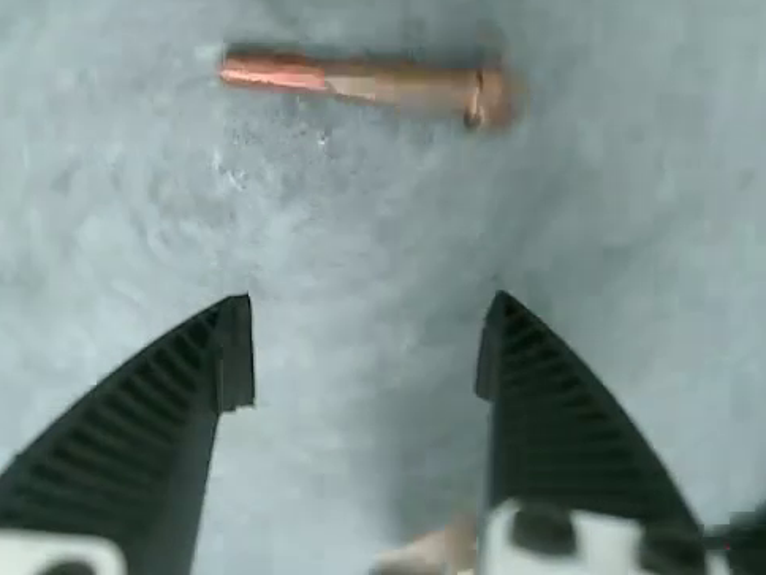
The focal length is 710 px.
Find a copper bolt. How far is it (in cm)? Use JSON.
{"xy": [480, 92], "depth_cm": 19.1}
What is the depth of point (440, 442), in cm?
23.5
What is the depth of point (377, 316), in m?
0.217
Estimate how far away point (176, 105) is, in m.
0.192
